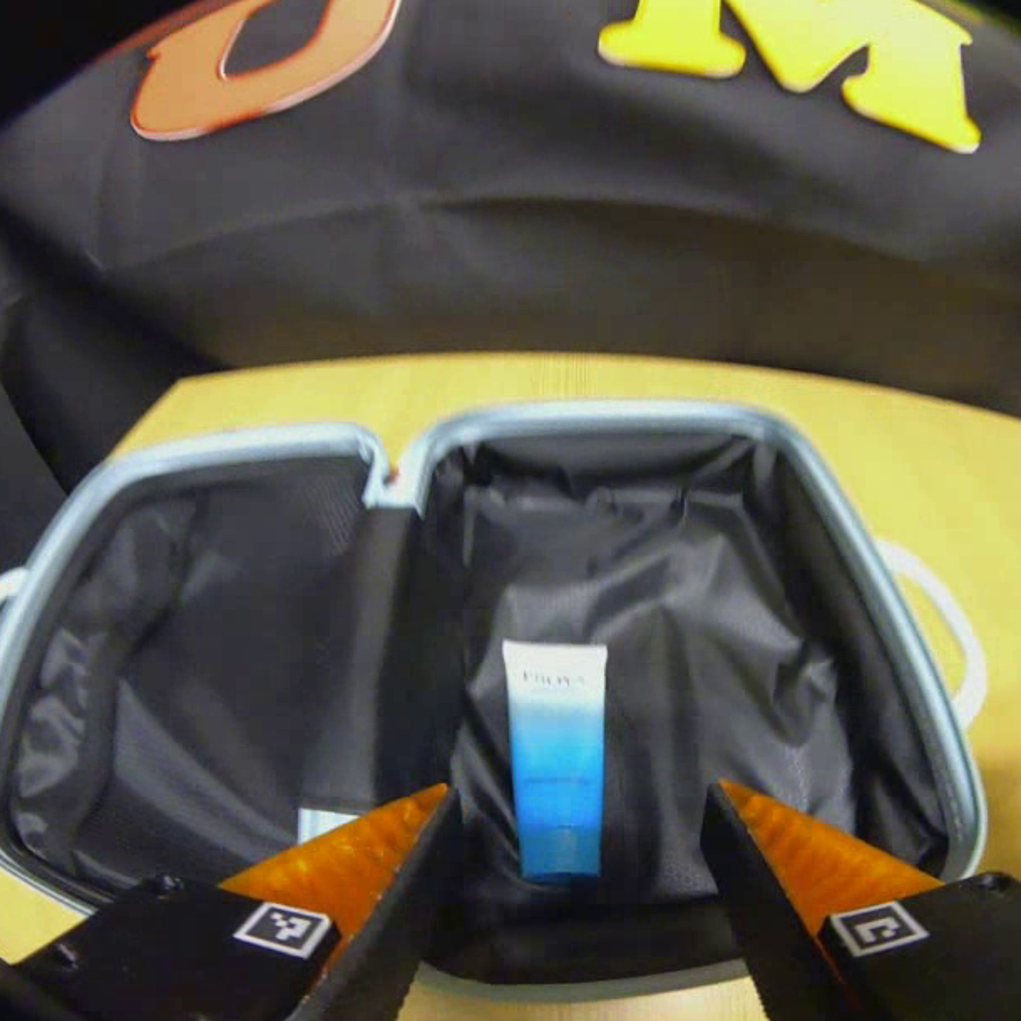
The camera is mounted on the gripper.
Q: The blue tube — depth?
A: 0.207m
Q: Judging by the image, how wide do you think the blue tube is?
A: 0.039m
